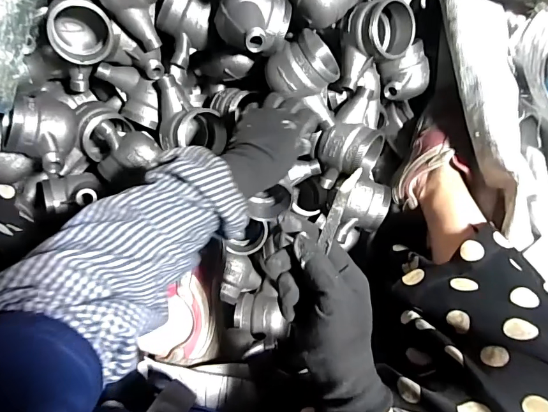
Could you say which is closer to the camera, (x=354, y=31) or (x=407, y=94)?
(x=354, y=31)

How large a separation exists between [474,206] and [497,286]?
15.3cm

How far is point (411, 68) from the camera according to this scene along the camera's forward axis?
62.0 cm

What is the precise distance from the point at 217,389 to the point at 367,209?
12.74 inches

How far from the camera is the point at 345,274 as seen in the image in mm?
352

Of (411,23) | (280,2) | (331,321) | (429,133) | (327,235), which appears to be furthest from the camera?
(429,133)

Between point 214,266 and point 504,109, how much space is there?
1.494 ft

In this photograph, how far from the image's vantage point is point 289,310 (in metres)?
0.357

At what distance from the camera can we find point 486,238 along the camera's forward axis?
474mm

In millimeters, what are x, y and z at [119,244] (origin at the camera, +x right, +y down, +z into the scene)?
(-121, 29, 311)

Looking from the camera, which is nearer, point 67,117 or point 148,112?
point 67,117

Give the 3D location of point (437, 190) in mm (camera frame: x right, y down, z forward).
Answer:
(235, -24, 578)

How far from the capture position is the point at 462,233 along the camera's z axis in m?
0.502

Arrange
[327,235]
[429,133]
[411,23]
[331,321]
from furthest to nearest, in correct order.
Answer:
[429,133] → [411,23] → [327,235] → [331,321]

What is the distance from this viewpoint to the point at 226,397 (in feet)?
1.597

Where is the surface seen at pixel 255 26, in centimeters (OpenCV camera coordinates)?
(-2.2, -21.5, 46.4)

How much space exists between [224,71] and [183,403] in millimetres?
437

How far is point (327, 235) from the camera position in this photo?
1.177 feet

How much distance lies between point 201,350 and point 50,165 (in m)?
0.309

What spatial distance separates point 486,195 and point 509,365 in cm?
28.2

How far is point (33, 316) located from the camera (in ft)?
0.804

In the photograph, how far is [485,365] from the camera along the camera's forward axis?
365mm

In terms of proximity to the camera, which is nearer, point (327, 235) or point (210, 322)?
point (327, 235)
